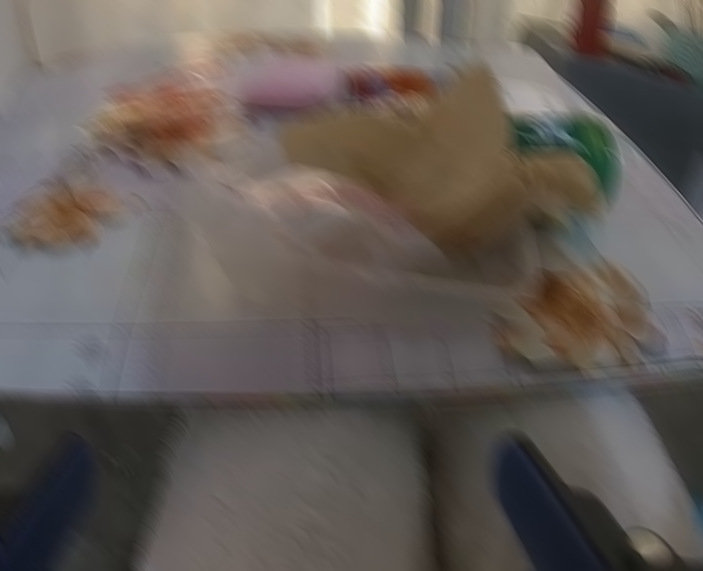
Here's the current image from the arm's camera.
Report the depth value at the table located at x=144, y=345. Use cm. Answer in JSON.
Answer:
{"answer_cm": 21.7}
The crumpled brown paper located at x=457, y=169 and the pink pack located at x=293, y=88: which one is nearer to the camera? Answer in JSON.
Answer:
{"answer": "crumpled brown paper"}
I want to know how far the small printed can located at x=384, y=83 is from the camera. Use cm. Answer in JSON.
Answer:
{"answer_cm": 32.2}
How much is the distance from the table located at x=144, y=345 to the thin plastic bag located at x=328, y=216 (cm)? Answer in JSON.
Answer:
{"answer_cm": 10.6}
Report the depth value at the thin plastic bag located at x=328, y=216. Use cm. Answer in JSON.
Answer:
{"answer_cm": 19.6}
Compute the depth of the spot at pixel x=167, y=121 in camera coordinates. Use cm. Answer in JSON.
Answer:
{"answer_cm": 37.2}
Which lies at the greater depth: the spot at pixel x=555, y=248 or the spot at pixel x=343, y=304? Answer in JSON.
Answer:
{"answer": "spot at pixel x=555, y=248"}
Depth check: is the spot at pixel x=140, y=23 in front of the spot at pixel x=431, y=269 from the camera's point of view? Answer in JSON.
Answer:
{"answer": false}
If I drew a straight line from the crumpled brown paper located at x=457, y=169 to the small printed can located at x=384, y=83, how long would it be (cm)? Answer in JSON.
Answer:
{"answer_cm": 12.6}
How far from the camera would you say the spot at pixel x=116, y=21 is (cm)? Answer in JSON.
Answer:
{"answer_cm": 98.9}
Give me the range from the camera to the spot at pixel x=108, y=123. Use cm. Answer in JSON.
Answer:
{"answer_cm": 34.2}
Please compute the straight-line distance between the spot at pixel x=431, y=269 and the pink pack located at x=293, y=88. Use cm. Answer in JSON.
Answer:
{"answer_cm": 24.4}
